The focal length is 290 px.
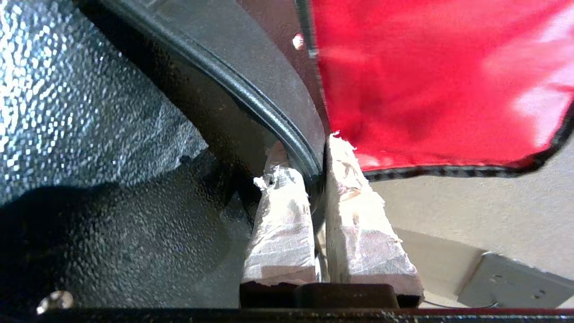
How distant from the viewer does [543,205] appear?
0.294m

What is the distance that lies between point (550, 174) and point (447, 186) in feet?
0.296

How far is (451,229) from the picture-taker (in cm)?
38.0

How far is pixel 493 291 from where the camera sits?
1.433ft

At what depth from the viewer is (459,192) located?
1.077 ft

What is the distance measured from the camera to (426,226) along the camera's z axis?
397mm

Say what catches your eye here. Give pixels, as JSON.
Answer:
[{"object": "case", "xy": [251, 67]}]

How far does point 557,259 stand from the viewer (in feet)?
1.112

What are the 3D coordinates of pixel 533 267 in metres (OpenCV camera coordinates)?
(0.314, 0.133, 0.366)

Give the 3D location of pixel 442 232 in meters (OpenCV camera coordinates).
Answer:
(0.211, 0.095, 0.392)

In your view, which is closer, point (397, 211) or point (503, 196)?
point (503, 196)

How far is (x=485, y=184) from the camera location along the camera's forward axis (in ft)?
1.008

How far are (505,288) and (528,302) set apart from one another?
1.50 inches

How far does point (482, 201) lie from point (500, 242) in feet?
0.260

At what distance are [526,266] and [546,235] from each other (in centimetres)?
7.4

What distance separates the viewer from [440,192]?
1.123 feet

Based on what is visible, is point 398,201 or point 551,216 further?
point 398,201
